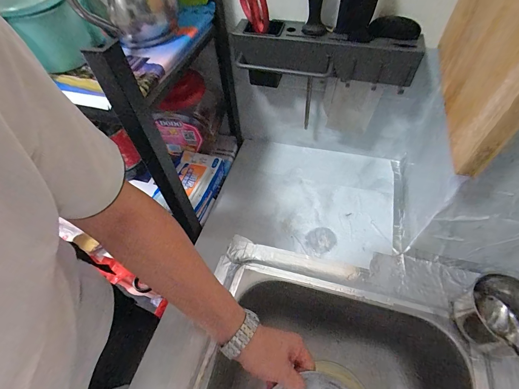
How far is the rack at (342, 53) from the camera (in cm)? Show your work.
Edge pixels: (230, 40), (421, 61)
Physical size ≈ 31.8 cm
Size in the image = sqrt((421 - 230)^2 + (61 - 40)^2) = 192 px
Focal length ≈ 280 px
Depth = focal length * physical size / size in the image = 280 * 31.8 / 192 = 46.4 cm
